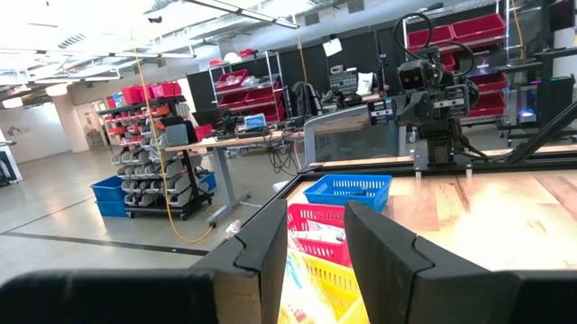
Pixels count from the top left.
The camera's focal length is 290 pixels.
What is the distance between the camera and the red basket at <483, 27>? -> 140.4 in.
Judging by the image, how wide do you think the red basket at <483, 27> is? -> 10.6 in.
